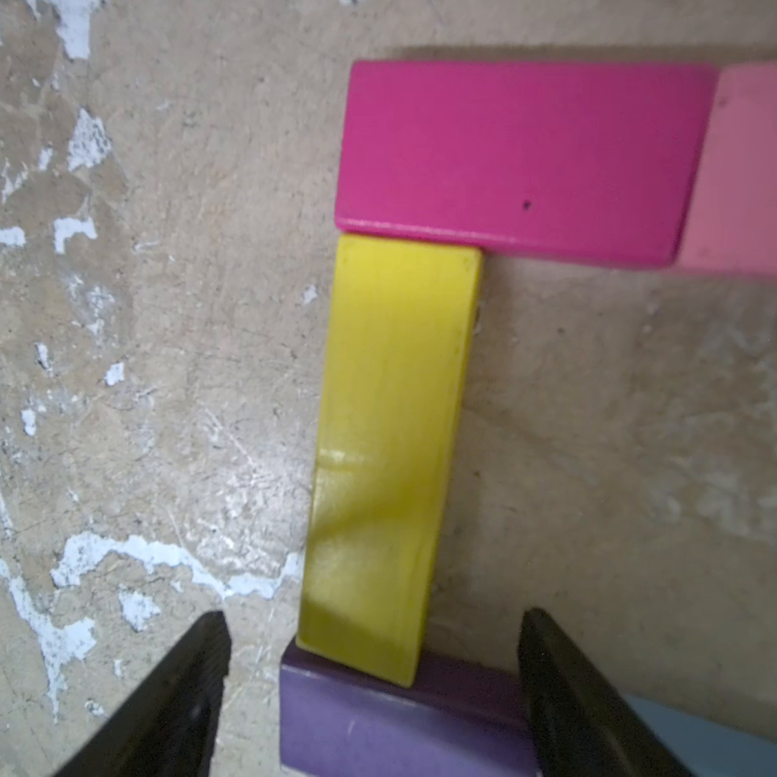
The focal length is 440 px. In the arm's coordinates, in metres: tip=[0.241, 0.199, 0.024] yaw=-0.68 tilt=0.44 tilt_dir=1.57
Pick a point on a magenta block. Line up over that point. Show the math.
Magenta block: at (516, 156)
Going straight down, the gripper lands at: (375, 628)
Offset right in the image ~ 0.025 m
Offset up in the image ~ 0.090 m
Image right, in the arm's axes = (cos(yaw), sin(yaw)) = (cos(-0.68), sin(-0.68)) = (0.778, -0.629)
Image up, in the arm's axes = (-sin(yaw), cos(yaw)) = (0.629, 0.778)
Move = offset right * image right + offset up * image up = 0.025 * (0.778, -0.629) + 0.090 * (0.629, 0.778) = (0.076, 0.054) m
Target = tip + move = (0.241, 0.199) + (0.076, 0.054) = (0.317, 0.253) m
Distance to move = sqrt(0.076**2 + 0.054**2) = 0.093 m
Lined up to begin with (within 0.02 m)? 0.093 >= 0.02, so no
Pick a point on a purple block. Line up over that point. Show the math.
Purple block: at (397, 719)
Going straight down, the gripper lands at: (375, 628)
Offset right in the image ~ 0.006 m
Offset up in the image ~ -0.020 m
Image right, in the arm's axes = (cos(yaw), sin(yaw)) = (cos(-0.68), sin(-0.68)) = (0.778, -0.629)
Image up, in the arm's axes = (-sin(yaw), cos(yaw)) = (0.629, 0.778)
Move = offset right * image right + offset up * image up = 0.006 * (0.778, -0.629) + (-0.020) * (0.629, 0.778) = (-0.008, -0.019) m
Target = tip + move = (0.241, 0.199) + (-0.008, -0.019) = (0.233, 0.180) m
Distance to move = sqrt((-0.008)**2 + (-0.019)**2) = 0.021 m
Lined up to begin with (within 0.02 m)? 0.021 >= 0.02, so no
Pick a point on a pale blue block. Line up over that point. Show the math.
Pale blue block: at (727, 739)
Going straight down, the gripper lands at: (375, 628)
Offset right in the image ~ 0.072 m
Offset up in the image ~ -0.016 m
Image right, in the arm's axes = (cos(yaw), sin(yaw)) = (cos(-0.68), sin(-0.68)) = (0.778, -0.629)
Image up, in the arm's axes = (-sin(yaw), cos(yaw)) = (0.629, 0.778)
Move = offset right * image right + offset up * image up = 0.072 * (0.778, -0.629) + (-0.016) * (0.629, 0.778) = (0.046, -0.058) m
Target = tip + move = (0.241, 0.199) + (0.046, -0.058) = (0.287, 0.141) m
Distance to move = sqrt(0.046**2 + (-0.058)**2) = 0.074 m
Lined up to begin with (within 0.02 m)? 0.074 >= 0.02, so no
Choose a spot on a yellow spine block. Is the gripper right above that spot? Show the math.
Yellow spine block: at (388, 456)
Going straight down, the gripper lands at: (375, 628)
Offset right in the image ~ 0.003 m
Offset up in the image ~ 0.037 m
Image right, in the arm's axes = (cos(yaw), sin(yaw)) = (cos(-0.68), sin(-0.68)) = (0.778, -0.629)
Image up, in the arm's axes = (-sin(yaw), cos(yaw)) = (0.629, 0.778)
Move = offset right * image right + offset up * image up = 0.003 * (0.778, -0.629) + 0.037 * (0.629, 0.778) = (0.026, 0.027) m
Target = tip + move = (0.241, 0.199) + (0.026, 0.027) = (0.267, 0.226) m
Distance to move = sqrt(0.026**2 + 0.027**2) = 0.037 m
Lined up (within 0.02 m)? 0.037 >= 0.02, so no
